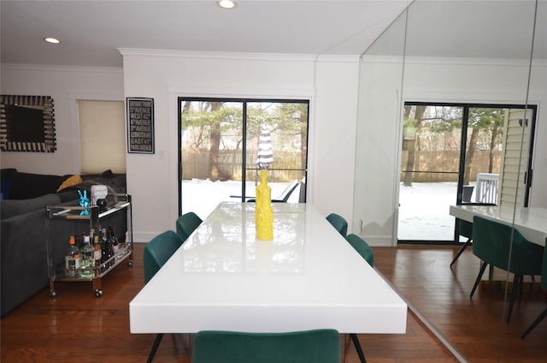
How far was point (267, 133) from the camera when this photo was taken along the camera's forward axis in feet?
13.9

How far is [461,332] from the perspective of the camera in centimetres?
195

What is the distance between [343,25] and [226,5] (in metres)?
1.20

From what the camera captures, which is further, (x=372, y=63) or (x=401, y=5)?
(x=372, y=63)

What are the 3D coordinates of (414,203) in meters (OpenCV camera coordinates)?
(1.22, 0.19, 2.63)

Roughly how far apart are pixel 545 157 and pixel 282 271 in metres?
1.22

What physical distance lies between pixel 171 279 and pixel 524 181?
5.25 feet

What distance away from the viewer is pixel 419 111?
2512 mm

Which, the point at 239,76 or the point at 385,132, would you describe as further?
the point at 239,76

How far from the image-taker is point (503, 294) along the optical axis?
1.56m

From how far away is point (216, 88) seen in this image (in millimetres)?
4066

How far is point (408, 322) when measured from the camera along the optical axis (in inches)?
92.1

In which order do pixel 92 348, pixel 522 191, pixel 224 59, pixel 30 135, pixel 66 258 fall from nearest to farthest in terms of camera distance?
1. pixel 522 191
2. pixel 92 348
3. pixel 66 258
4. pixel 224 59
5. pixel 30 135

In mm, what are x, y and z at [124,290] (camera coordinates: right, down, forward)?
(-1351, 987, 2768)

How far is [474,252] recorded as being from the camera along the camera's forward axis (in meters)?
1.82

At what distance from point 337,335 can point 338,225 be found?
1374 mm

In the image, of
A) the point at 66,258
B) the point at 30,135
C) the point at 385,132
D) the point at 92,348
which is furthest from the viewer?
the point at 30,135

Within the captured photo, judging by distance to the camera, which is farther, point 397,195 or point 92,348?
point 397,195

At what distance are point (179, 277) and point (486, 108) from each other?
186cm

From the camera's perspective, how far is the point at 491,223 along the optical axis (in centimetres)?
167

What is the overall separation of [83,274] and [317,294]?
96.6 inches

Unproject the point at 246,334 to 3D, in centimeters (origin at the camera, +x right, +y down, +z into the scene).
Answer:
(-7, 39, 79)

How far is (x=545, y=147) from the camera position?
1.31 m
